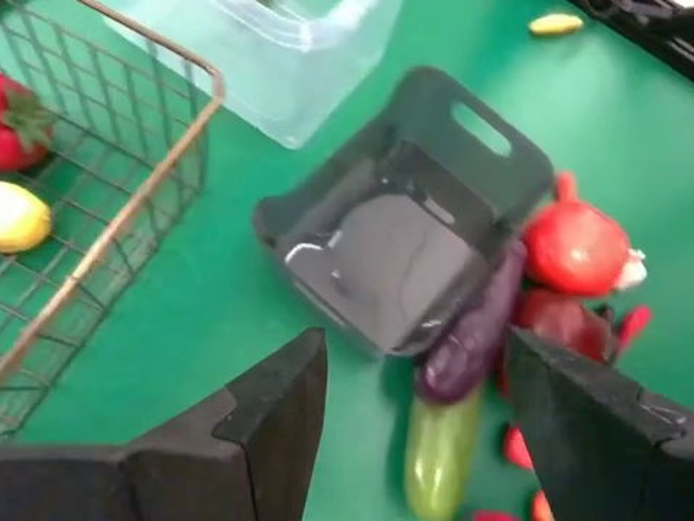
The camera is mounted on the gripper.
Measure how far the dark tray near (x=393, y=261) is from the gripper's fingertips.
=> about 27.1 centimetres
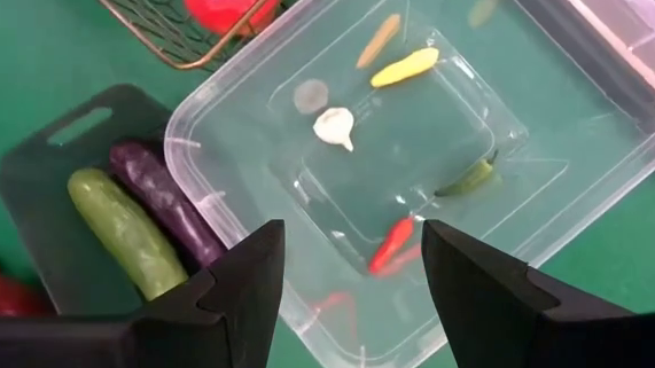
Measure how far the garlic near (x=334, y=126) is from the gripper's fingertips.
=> about 23.3 centimetres
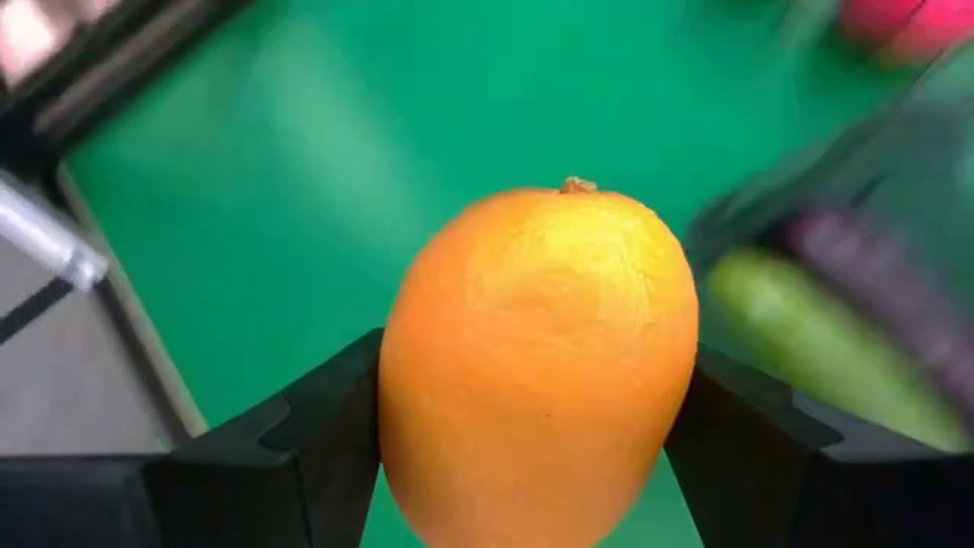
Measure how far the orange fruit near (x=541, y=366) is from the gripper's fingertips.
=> about 3.5 centimetres
